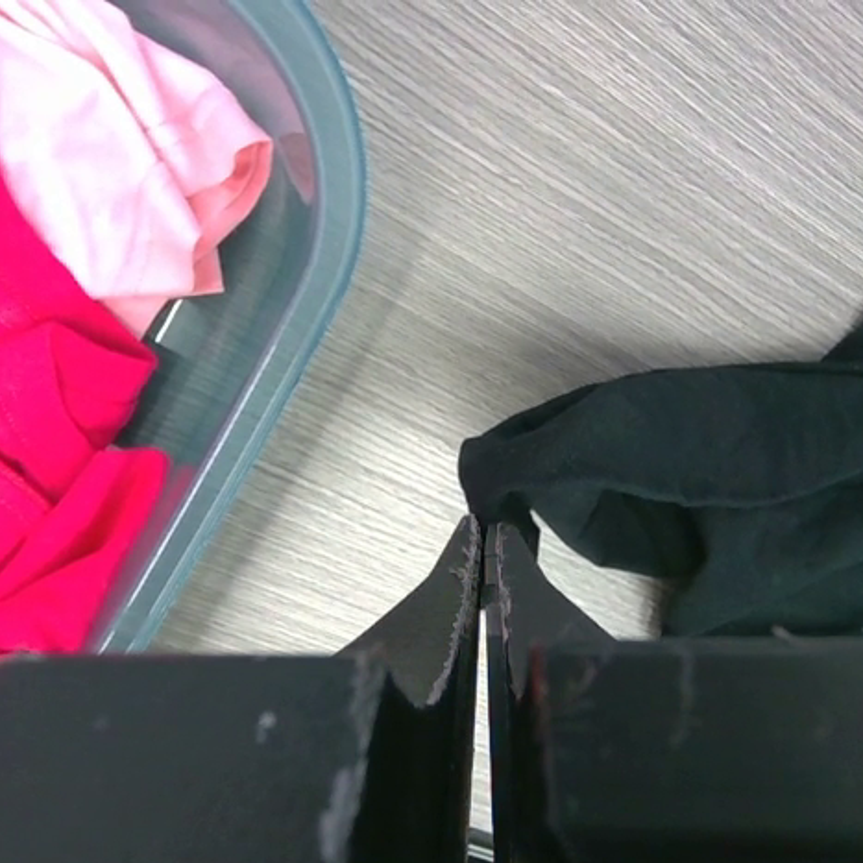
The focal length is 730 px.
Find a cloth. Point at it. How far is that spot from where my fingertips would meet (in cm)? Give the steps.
Where the fingertips would meet: at (487, 536), depth ≈ 14.9 cm
Cloth: at (93, 100), depth ≈ 23.4 cm
Forward = object depth − fingertip depth = 23.4 − 14.9 = 8.5 cm
Right of the fingertips ≈ -13.1 cm
Down from the fingertips ≈ -13.2 cm
Total distance = √(forward² + right² + down²) = √(8.5² + (-13.1)² + (-13.2)²) = 20.4 cm
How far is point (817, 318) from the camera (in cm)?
34.2
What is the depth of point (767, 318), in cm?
33.5
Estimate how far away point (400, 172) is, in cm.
28.5
